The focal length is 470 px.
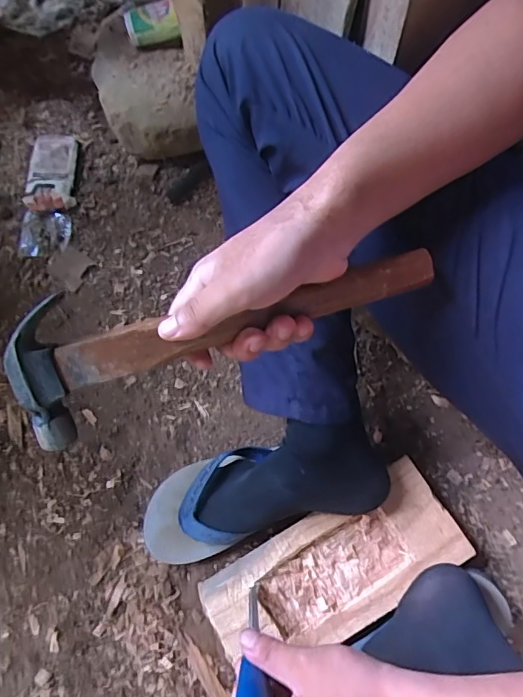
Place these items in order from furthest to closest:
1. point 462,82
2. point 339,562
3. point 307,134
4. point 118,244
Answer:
point 118,244 > point 339,562 > point 307,134 > point 462,82

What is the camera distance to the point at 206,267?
290 mm

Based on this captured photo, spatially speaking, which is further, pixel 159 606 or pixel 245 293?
pixel 159 606

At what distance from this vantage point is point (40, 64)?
0.768 metres

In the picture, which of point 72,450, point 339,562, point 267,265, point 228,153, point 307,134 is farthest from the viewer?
point 72,450

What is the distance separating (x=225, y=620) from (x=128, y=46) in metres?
0.757

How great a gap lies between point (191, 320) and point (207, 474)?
0.295 m

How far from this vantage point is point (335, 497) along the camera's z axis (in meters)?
0.460

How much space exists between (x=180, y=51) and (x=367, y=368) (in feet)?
1.721

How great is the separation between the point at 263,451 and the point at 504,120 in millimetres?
401

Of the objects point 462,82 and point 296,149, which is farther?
point 296,149

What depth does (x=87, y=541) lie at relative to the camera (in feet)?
1.833

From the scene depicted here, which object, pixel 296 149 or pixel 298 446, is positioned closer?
pixel 296 149

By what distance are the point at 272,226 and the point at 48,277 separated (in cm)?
50.0

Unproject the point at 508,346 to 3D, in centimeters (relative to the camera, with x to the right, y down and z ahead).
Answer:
(17.8, -0.2, 34.1)

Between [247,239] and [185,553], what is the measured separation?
0.391m

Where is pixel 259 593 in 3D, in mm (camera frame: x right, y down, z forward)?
(-2, 256, 492)

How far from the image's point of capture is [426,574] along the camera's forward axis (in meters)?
0.453

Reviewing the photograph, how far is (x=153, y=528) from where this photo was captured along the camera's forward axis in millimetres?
524

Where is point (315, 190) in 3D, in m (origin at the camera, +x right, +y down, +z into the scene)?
(0.031, -0.092, 0.272)

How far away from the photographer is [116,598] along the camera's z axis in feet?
1.757

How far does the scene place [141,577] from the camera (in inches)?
21.33

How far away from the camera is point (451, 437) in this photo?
0.551 m
